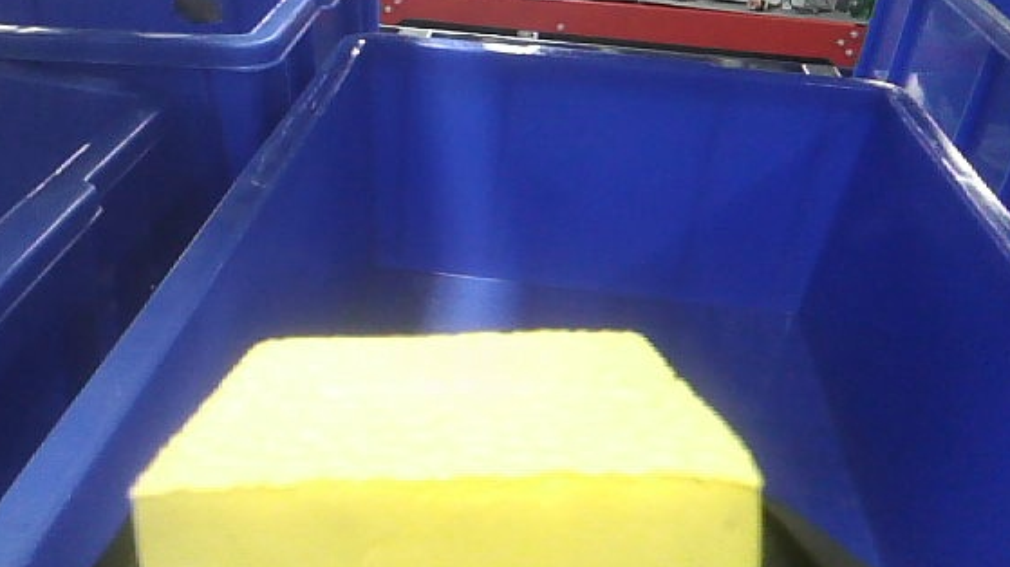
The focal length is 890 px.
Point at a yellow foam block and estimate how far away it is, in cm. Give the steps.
Position in the image: (443, 558)
Opposite edges: (140, 557), (757, 557)
Size in the image = 757 - 140 = 617 px
Real size ~ 5.4 cm
Distance from the camera = focal length * real size / size in the image = 890 * 5.4 / 617 = 7.8 cm
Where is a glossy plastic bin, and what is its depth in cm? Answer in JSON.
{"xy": [949, 29], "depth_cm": 78.7}
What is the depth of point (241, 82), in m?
0.50
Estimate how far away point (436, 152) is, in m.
0.61
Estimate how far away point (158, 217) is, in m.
0.52
